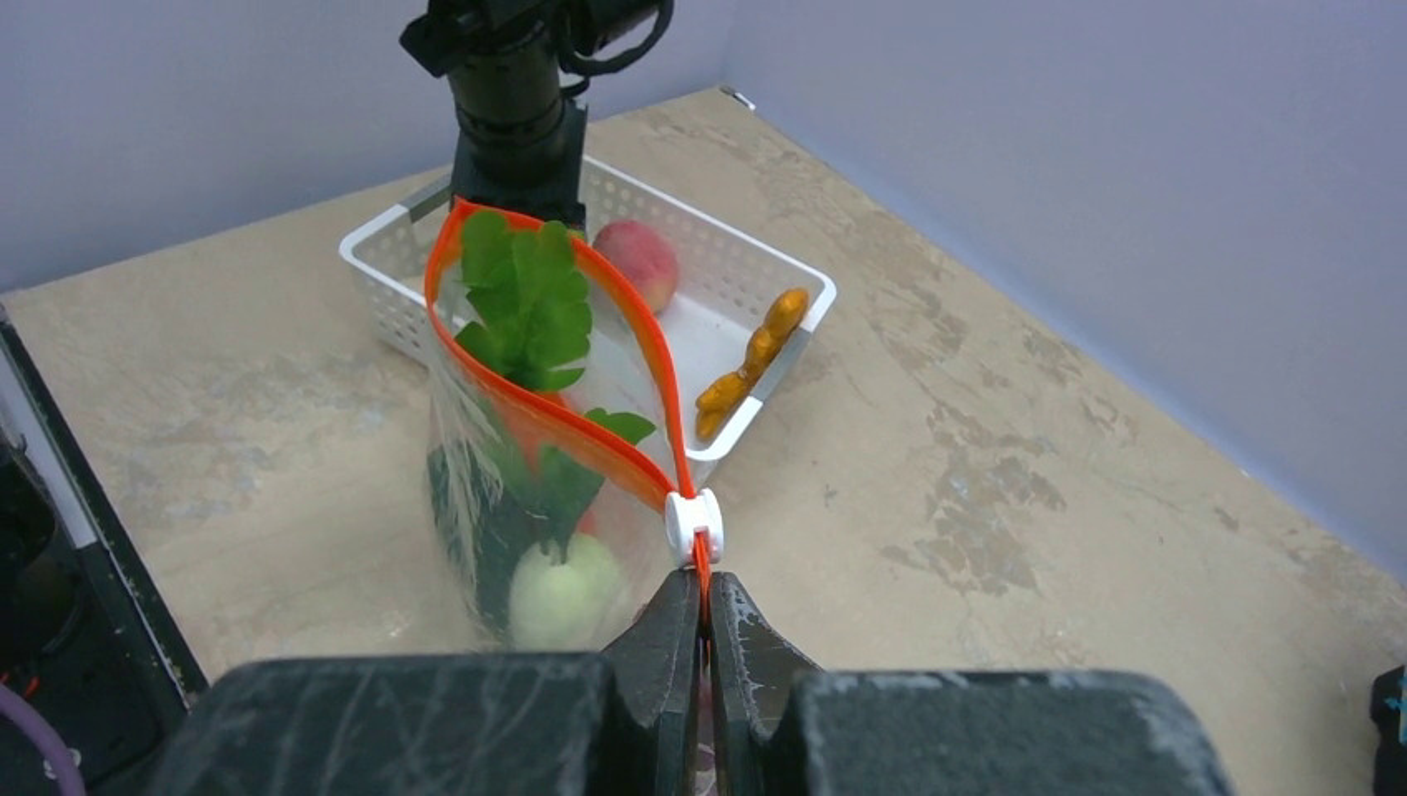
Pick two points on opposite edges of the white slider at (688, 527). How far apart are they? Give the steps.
True size: about 1.1 cm
Endpoints: (668, 530), (722, 523)
Apparent size = sqrt((722 - 668)^2 + (530 - 523)^2) = 54 px
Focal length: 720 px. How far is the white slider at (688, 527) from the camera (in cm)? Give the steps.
Depth = focal length * true size / apparent size = 720 * 1.1 / 54 = 14.7 cm
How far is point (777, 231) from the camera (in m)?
0.72
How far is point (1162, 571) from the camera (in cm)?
54.3
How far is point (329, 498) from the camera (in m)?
0.45
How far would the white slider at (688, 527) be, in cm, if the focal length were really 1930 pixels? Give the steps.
Depth = focal length * true size / apparent size = 1930 * 1.1 / 54 = 39.3 cm
